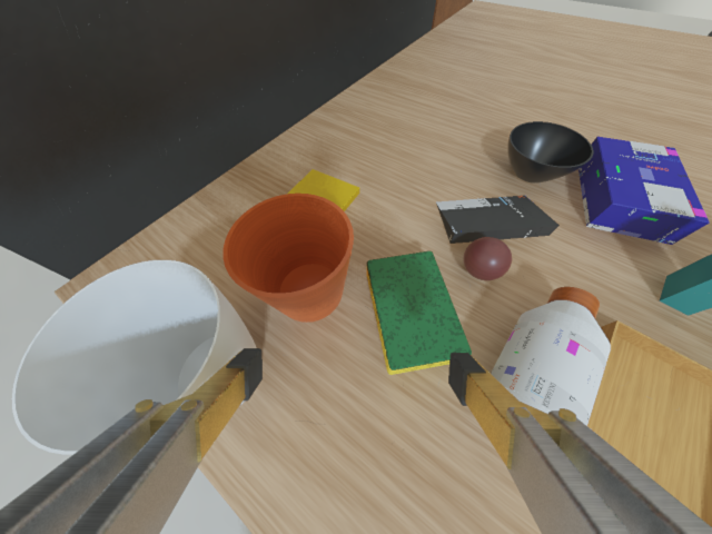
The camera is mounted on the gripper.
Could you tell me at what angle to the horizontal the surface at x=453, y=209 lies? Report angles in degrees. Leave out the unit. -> 15
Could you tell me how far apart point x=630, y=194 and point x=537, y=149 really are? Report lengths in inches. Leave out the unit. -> 4
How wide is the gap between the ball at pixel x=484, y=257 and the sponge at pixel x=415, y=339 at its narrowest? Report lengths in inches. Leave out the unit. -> 1
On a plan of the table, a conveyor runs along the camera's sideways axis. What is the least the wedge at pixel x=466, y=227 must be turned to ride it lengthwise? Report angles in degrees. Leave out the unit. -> 5
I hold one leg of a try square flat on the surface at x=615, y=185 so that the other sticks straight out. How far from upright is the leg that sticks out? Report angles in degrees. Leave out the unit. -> 1
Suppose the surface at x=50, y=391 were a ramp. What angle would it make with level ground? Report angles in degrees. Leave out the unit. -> 86
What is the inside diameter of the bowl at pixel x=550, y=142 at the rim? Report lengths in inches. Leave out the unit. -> 3
